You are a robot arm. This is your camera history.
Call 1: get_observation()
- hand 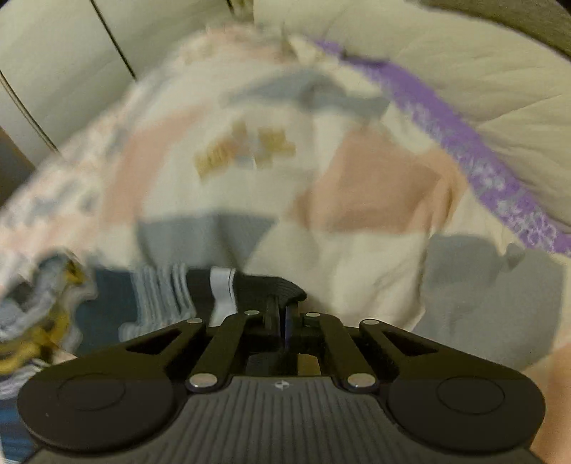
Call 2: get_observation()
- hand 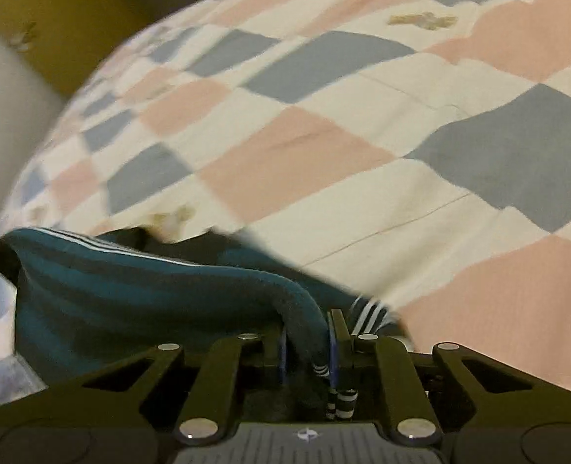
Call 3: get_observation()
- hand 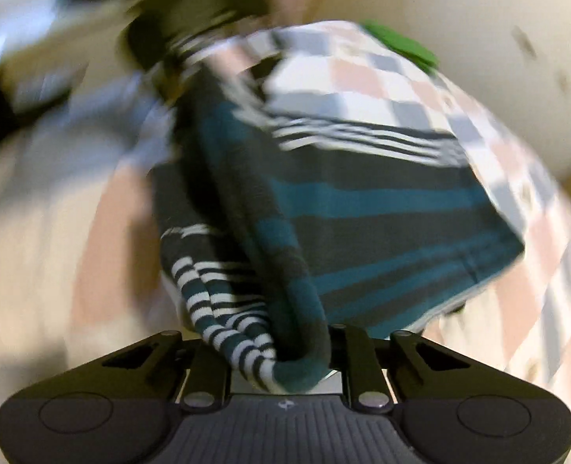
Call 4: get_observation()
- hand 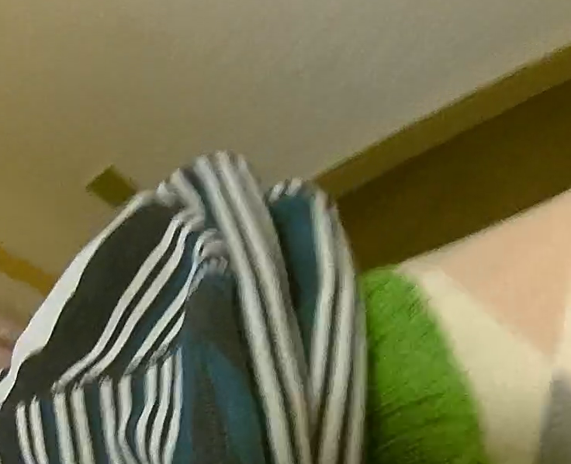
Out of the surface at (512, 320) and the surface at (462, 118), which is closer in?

The surface at (512, 320)

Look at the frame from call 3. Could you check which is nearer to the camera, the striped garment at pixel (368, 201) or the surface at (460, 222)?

The striped garment at pixel (368, 201)

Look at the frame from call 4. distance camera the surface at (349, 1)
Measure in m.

1.067 m

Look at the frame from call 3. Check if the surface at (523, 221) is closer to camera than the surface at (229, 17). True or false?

False

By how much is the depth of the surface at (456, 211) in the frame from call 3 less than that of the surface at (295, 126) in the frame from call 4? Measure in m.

0.927 m

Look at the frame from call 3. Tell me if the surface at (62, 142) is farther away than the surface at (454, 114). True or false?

False

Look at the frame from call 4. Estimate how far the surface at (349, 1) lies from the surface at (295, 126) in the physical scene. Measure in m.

0.306 m

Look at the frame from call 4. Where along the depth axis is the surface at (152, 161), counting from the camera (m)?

1.267 m

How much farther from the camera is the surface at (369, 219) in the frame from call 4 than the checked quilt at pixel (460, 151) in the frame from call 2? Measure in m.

1.098 m

